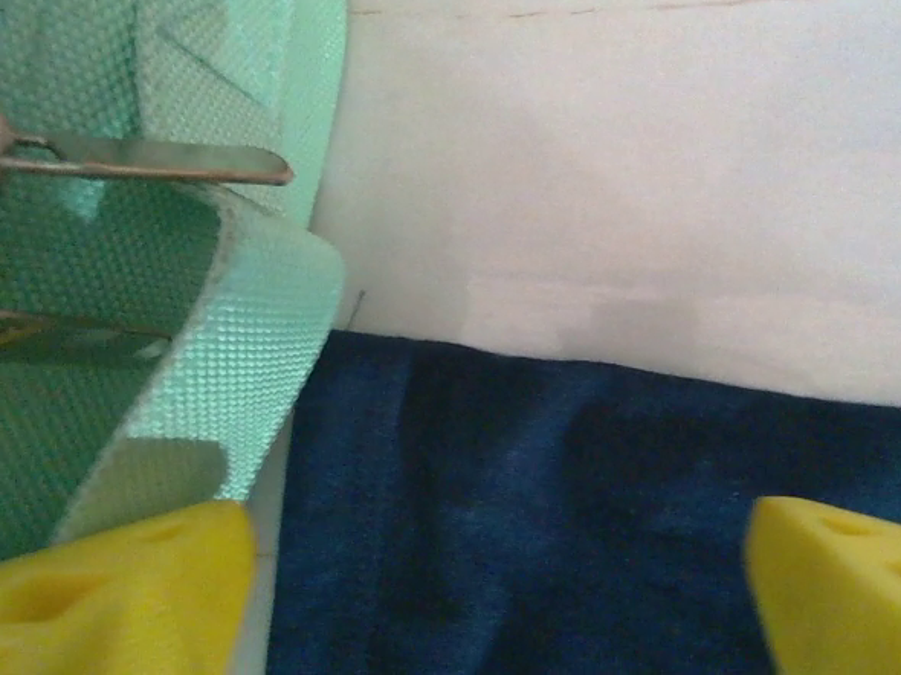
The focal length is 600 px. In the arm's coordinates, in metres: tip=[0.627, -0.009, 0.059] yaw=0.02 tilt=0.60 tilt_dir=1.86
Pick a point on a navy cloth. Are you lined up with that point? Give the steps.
Navy cloth: at (494, 515)
Where the gripper would land, going straight down: (525, 497)
Error right in the picture ~ -0.006 m
Error up in the picture ~ -0.004 m
Picture right, in the arm's axes = (cos(yaw), sin(yaw)) = (cos(0.02), sin(0.02)) = (1.000, 0.020)
Picture up, in the arm's axes = (-sin(yaw), cos(yaw)) = (-0.020, 1.000)
Move = error right * picture right + error up * picture up = -0.006 * (1.000, 0.020) + (-0.004) * (-0.020, 1.000) = (-0.006, -0.004) m
New position = tip + move = (0.627, -0.009) + (-0.006, -0.004) = (0.621, -0.013) m
Length of the move = sqrt((-0.006)**2 + (-0.004)**2) = 0.007 m
Lined up (within 0.02 m)? 0.007 < 0.02, so yes
